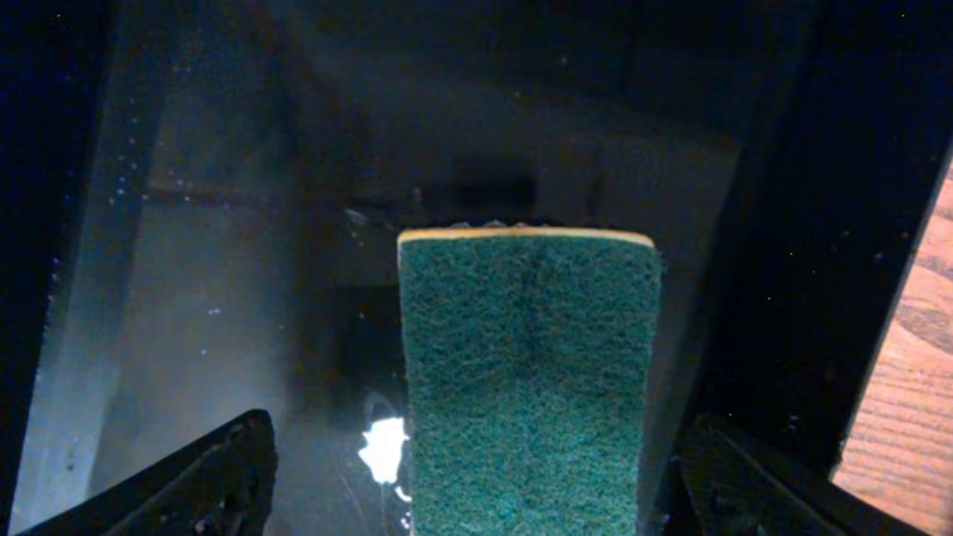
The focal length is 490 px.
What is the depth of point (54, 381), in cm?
12.5
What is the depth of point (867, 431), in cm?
13.8
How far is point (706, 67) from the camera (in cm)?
12.4
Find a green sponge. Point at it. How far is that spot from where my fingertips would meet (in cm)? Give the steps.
Where the fingertips would meet: pixel (475, 440), depth ≈ 9.5 cm
Green sponge: pixel (529, 374), depth ≈ 9.9 cm
Ahead = object depth − fingertip depth = 9.9 − 9.5 = 0.4 cm
Right of the fingertips ≈ 1.1 cm
Down from the fingertips ≈ -1.2 cm
Distance = √(ahead² + right² + down²) = √(0.4² + 1.1² + (-1.2)²) = 1.7 cm
